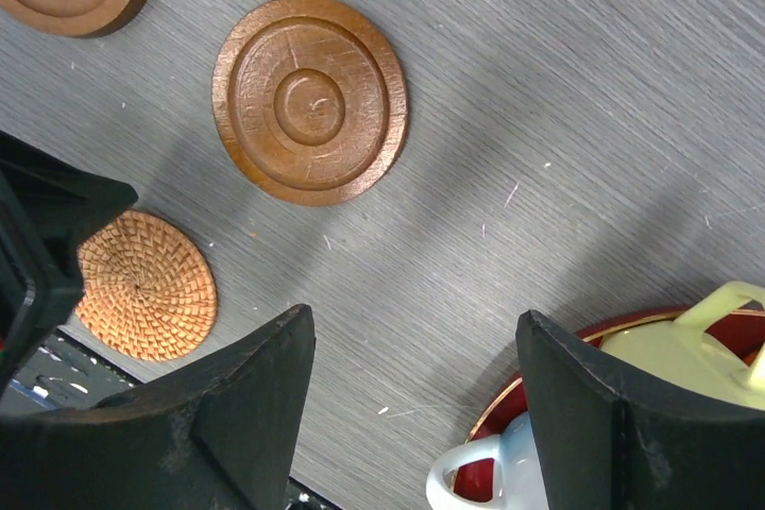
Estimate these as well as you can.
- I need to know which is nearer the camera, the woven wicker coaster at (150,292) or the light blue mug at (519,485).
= light blue mug
